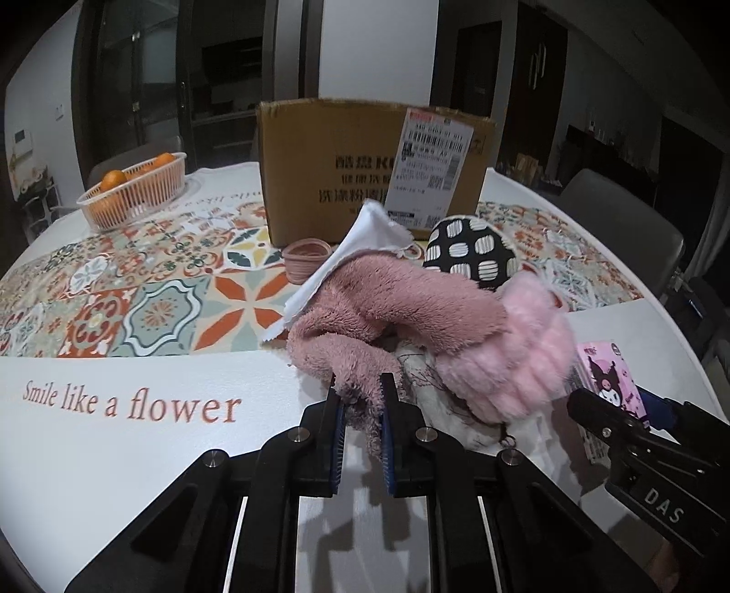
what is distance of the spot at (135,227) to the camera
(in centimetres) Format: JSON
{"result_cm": 33.6}

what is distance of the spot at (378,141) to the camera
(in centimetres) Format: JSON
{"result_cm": 21.9}

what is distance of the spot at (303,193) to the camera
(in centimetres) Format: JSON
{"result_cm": 24.3}

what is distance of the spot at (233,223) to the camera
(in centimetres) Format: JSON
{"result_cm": 32.8}

